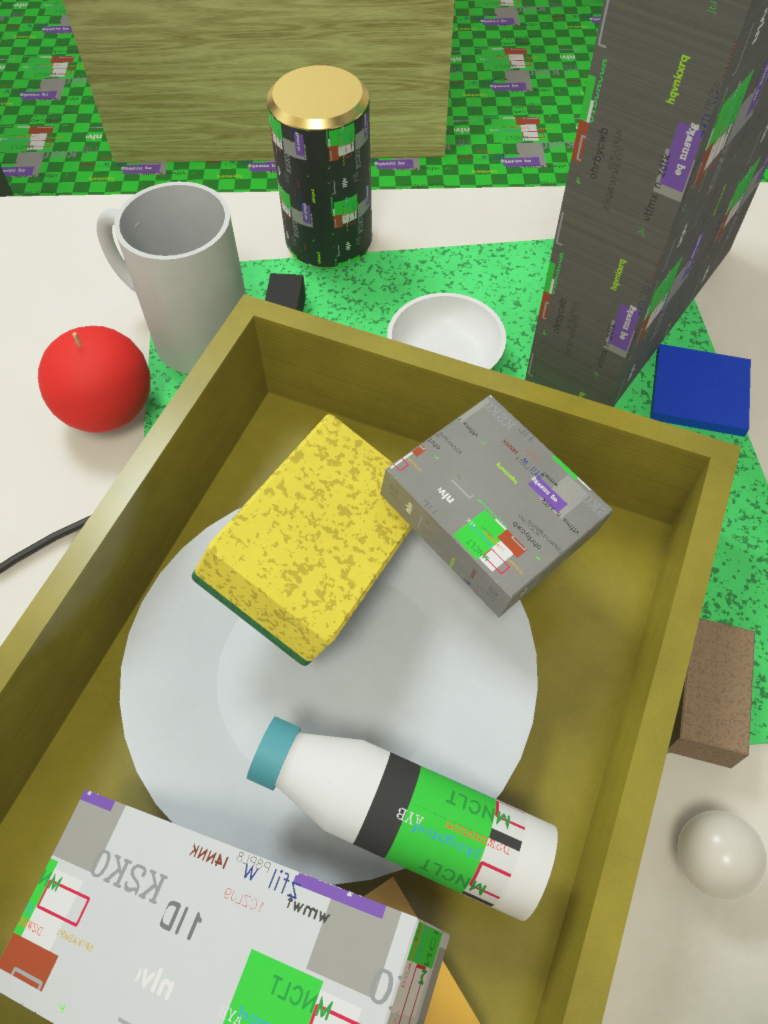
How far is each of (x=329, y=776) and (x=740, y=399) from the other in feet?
1.22

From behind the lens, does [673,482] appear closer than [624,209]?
No

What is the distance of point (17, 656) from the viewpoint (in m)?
0.39

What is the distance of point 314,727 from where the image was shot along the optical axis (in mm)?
445

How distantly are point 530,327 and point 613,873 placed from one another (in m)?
0.38

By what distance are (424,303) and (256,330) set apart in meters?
0.13

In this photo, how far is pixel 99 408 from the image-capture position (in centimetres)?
51.4

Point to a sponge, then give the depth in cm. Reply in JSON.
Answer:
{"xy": [307, 543], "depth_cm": 41.4}

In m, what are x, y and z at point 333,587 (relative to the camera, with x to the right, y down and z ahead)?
(-0.024, 0.036, 0.409)

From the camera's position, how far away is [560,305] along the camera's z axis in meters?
0.50

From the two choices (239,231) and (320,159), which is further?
(239,231)

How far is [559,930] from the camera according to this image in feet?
1.31

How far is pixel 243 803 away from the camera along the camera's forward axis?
1.372 ft

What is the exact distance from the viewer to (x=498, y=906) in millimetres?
363

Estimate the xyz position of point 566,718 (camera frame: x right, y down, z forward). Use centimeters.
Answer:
(9.7, 11.0, 45.1)

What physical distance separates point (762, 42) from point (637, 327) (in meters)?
0.15

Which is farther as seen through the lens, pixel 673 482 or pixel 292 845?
pixel 673 482

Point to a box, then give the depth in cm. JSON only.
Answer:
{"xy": [494, 503], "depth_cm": 42.3}

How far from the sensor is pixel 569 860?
414 millimetres
